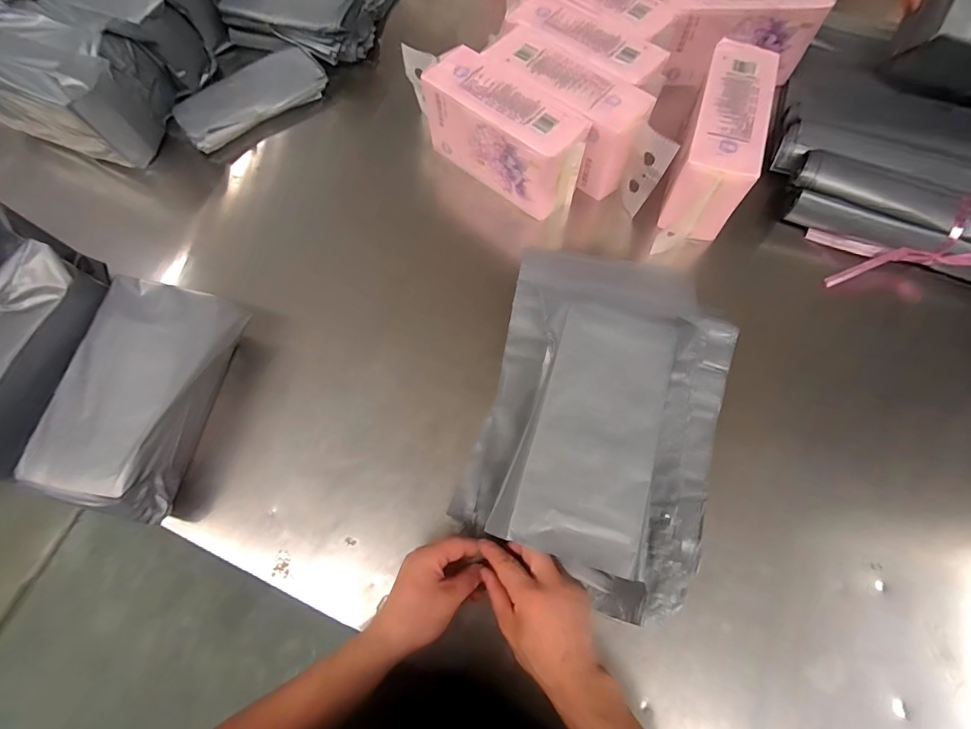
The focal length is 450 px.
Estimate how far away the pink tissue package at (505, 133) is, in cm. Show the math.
Edges: (421, 75), (576, 180)
Real size ≈ 28.0 cm
Size in pixels = sqrt((576 - 421)^2 + (180 - 75)^2) = 187 px
Depth = focal length * real size / size in pixels = 450 * 28.0 / 187 = 67.4 cm
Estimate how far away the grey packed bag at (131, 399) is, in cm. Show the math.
Edges: (176, 286), (85, 506)
Real size ≈ 28.8 cm
Size in pixels = sqrt((176 - 85)^2 + (506 - 286)^2) = 238 px
Depth = focal length * real size / size in pixels = 450 * 28.8 / 238 = 54.5 cm
